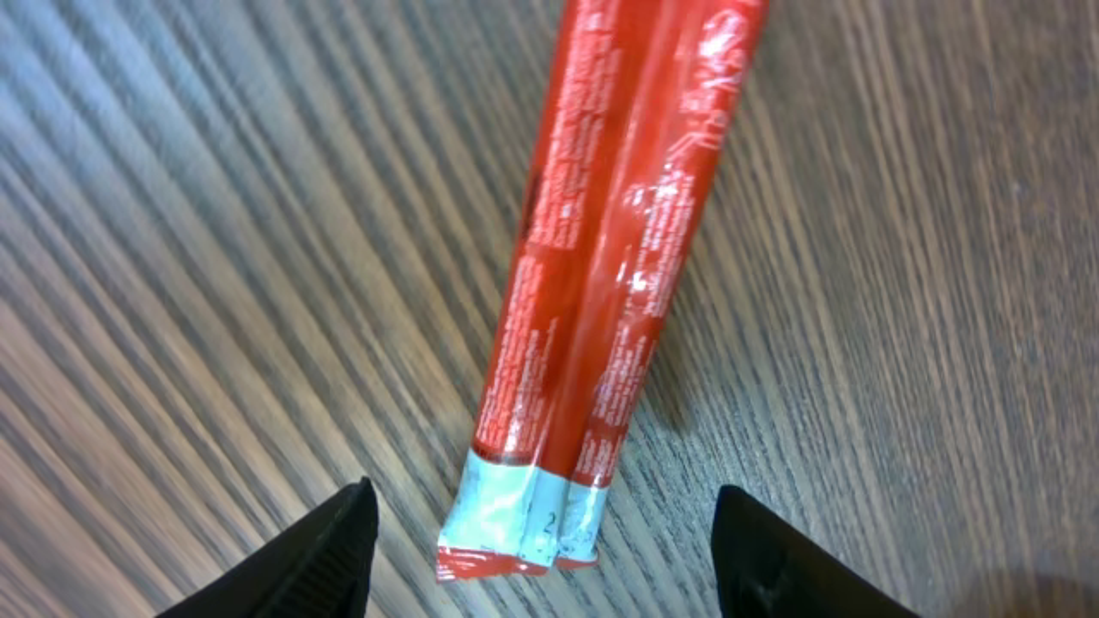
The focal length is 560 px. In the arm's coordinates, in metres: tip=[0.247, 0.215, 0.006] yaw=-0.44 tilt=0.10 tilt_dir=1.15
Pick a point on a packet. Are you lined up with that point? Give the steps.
Packet: at (655, 54)
Going straight down, the gripper lands at: (543, 502)
Error right in the image ≈ 0.016 m
Error up in the image ≈ 0.072 m
Image right, in the arm's axes = (cos(yaw), sin(yaw)) = (cos(-0.44), sin(-0.44)) = (0.905, -0.426)
Image up, in the arm's axes = (-sin(yaw), cos(yaw)) = (0.426, 0.905)
Move = error right × image right + error up × image up = 0.016 × (0.905, -0.426) + 0.072 × (0.426, 0.905) = (0.045, 0.058) m
Target = tip + move = (0.247, 0.215) + (0.045, 0.058) = (0.292, 0.273) m
Distance to move = √(0.045² + 0.058²) = 0.073 m
Lined up (within 0.02 m)? 0.073 ≥ 0.02, so no
